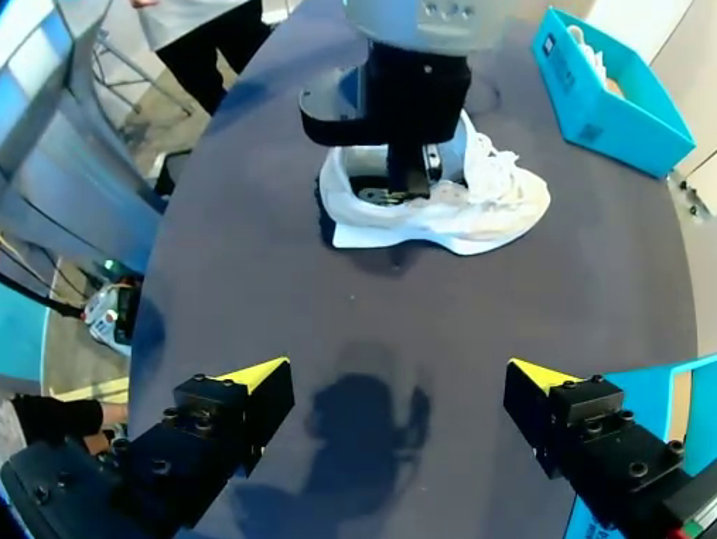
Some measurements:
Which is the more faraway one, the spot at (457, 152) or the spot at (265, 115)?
The spot at (265, 115)
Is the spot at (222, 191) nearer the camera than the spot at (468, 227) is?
No
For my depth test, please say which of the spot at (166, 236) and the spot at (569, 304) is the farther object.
The spot at (166, 236)
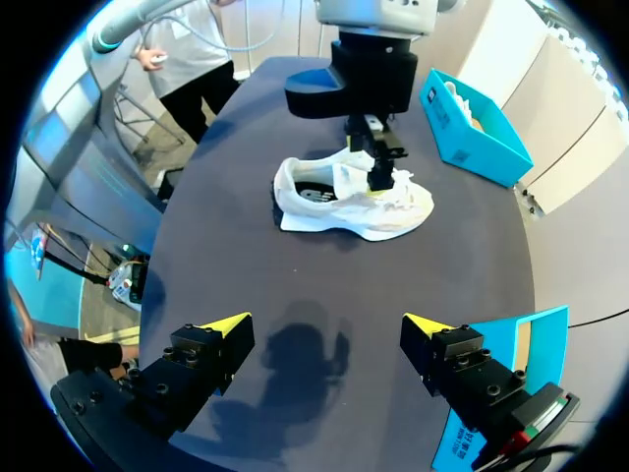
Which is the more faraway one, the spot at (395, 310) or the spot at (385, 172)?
The spot at (395, 310)
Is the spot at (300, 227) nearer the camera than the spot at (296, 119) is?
Yes
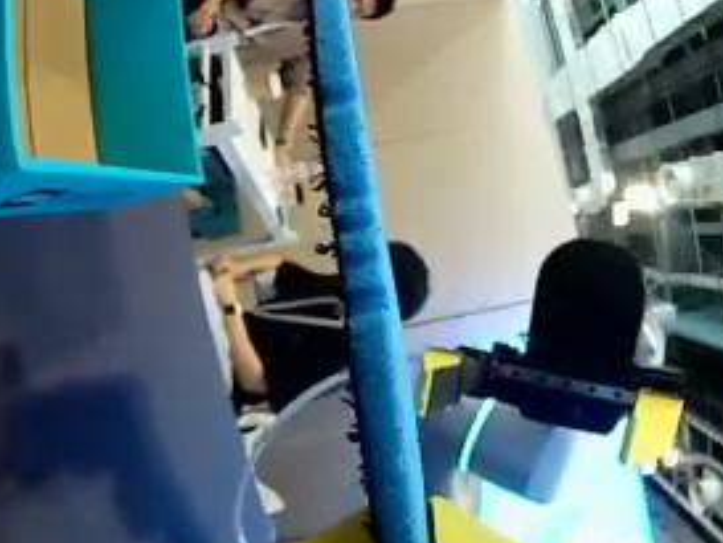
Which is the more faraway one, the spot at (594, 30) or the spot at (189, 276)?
The spot at (594, 30)
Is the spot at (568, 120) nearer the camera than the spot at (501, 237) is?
No
